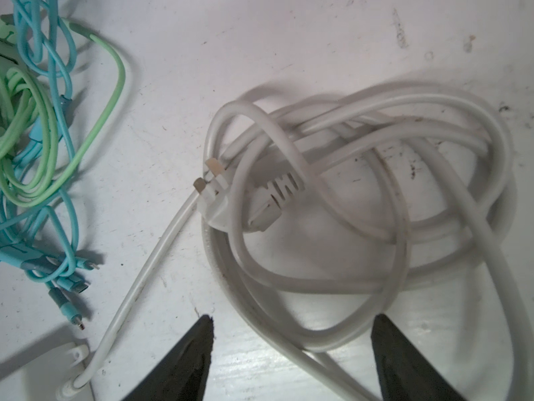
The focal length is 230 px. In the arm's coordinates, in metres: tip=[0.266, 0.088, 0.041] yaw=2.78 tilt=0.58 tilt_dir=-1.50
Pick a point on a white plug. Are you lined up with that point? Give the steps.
White plug: pixel (246, 197)
Spot straight below the gripper: (307, 295)
Offset right in the picture ~ -0.025 m
Offset up in the picture ~ 0.050 m
Picture right, in the arm's axes = (cos(yaw), sin(yaw)) = (cos(2.78), sin(2.78)) = (-0.935, 0.354)
Picture up, in the arm's axes = (-sin(yaw), cos(yaw)) = (-0.354, -0.935)
Move = offset right * picture right + offset up * picture up = -0.025 * (-0.935, 0.354) + 0.050 * (-0.354, -0.935) = (0.006, -0.056) m
Target = tip + move = (0.266, 0.088) + (0.006, -0.056) = (0.272, 0.032) m
Distance to move = sqrt(0.006**2 + (-0.056)**2) = 0.056 m
Lined up (within 0.02 m)? 0.056 >= 0.02, so no
